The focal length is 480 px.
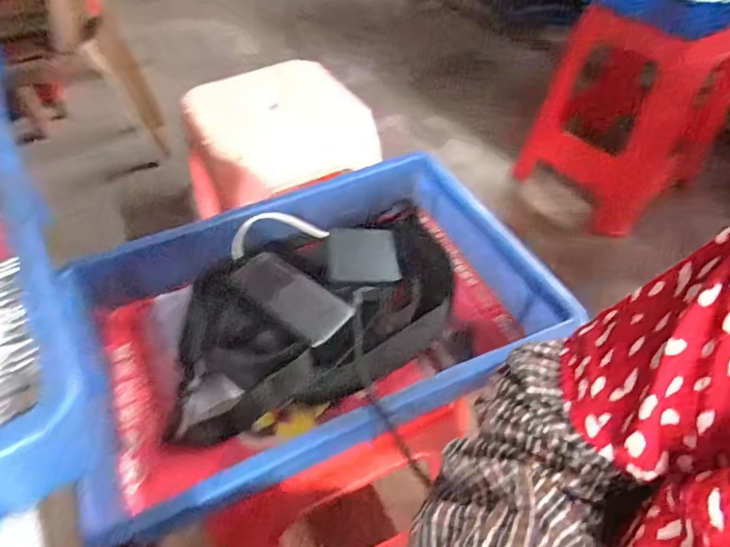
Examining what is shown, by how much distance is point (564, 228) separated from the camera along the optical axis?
141.0 cm

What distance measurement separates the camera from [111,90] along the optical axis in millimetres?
1465

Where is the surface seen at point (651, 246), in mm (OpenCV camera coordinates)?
(722, -68, 1240)

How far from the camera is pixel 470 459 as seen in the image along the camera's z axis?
28.0 cm

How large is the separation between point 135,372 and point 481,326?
35.6 cm

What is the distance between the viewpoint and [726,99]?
3.857 ft

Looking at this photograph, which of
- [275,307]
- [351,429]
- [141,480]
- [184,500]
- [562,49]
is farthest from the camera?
[562,49]

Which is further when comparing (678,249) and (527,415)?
(678,249)

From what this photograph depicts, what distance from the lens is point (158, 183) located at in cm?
144.2

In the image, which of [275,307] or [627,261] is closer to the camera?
[275,307]

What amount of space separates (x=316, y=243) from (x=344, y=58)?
1677mm

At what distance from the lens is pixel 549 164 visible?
1360 mm

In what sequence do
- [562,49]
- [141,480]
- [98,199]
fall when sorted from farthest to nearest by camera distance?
[562,49] → [98,199] → [141,480]

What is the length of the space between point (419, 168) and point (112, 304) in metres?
0.38

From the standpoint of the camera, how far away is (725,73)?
113.5 cm

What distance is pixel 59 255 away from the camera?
133.7 centimetres

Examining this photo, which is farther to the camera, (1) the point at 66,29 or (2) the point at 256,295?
(1) the point at 66,29

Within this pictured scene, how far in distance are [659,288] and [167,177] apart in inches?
57.03

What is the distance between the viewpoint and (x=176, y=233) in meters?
0.51

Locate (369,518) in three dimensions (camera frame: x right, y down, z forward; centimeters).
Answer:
(0.6, 40.6, 78.5)

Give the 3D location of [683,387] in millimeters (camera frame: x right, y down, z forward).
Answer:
(136, 49, 208)

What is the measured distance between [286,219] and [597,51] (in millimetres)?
1054

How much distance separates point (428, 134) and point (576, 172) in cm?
51.6
